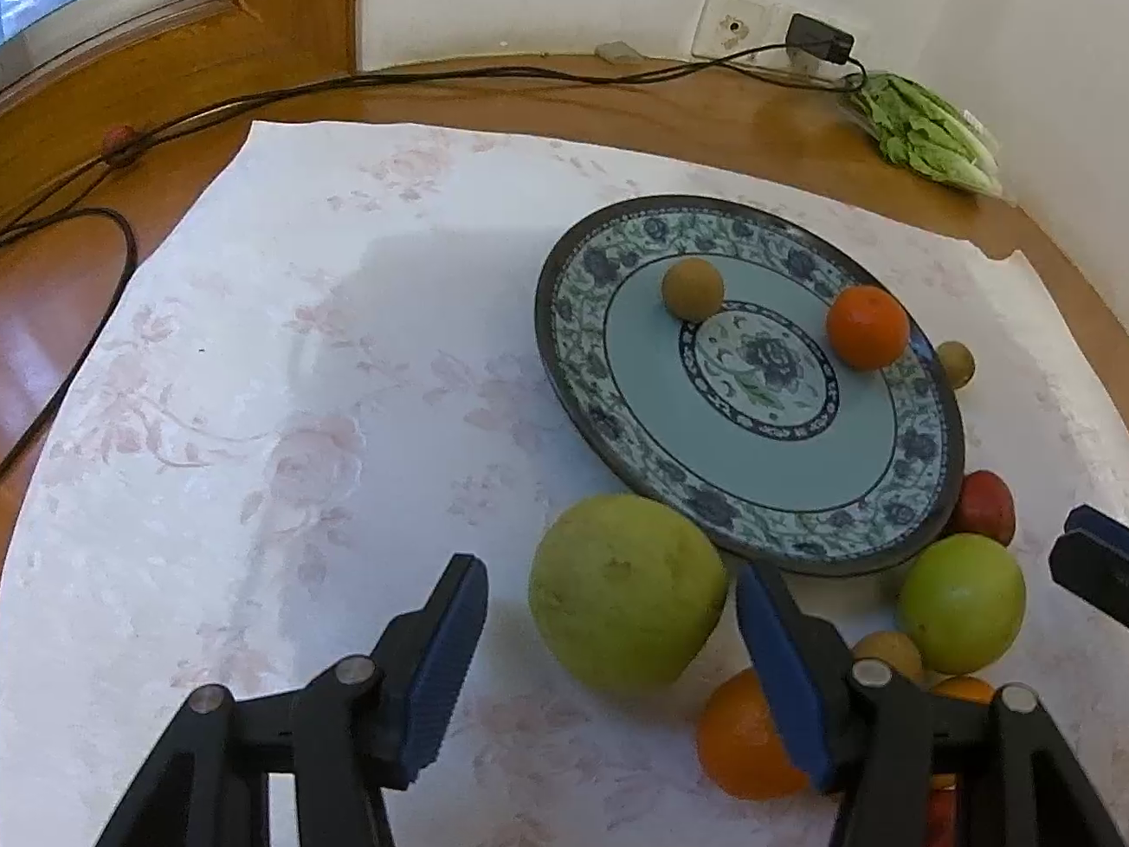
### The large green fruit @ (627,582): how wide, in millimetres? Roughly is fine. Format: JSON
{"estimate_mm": 41}

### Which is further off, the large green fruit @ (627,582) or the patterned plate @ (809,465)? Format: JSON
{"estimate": "patterned plate"}

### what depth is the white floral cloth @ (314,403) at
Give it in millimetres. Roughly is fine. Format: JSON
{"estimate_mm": 150}

